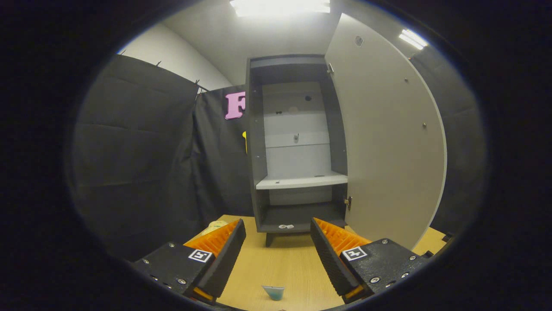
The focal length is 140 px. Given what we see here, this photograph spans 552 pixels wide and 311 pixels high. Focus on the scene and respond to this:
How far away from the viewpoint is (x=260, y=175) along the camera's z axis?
0.572 meters

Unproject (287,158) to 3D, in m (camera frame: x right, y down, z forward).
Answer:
(0.042, -0.015, 0.734)

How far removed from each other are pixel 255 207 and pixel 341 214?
35.3 centimetres

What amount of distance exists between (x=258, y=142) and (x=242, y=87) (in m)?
0.913

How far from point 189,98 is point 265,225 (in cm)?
128.7

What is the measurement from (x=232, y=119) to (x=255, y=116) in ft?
1.962

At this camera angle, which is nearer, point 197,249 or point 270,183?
point 197,249

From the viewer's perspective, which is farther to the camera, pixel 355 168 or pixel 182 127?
pixel 182 127

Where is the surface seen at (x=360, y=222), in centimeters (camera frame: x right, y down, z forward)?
(24.7, 21.4, 34.3)

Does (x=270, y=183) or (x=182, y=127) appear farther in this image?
(x=182, y=127)

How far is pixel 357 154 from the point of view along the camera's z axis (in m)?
0.380

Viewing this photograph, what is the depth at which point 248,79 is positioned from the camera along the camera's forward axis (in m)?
0.441

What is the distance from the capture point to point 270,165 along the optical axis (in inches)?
29.09

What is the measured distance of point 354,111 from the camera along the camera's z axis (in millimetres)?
359

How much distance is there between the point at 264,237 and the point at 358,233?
403 millimetres

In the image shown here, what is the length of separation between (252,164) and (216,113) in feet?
2.882

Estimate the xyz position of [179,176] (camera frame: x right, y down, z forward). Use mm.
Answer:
(-709, 127, 815)

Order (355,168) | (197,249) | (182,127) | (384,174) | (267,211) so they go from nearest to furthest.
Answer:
(197,249) < (384,174) < (355,168) < (267,211) < (182,127)

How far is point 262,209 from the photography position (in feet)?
1.711

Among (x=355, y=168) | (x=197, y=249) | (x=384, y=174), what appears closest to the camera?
(x=197, y=249)

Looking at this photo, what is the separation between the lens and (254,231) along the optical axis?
23.93 inches

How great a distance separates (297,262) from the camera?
36.0 cm

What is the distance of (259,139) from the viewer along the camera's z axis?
23.23 inches
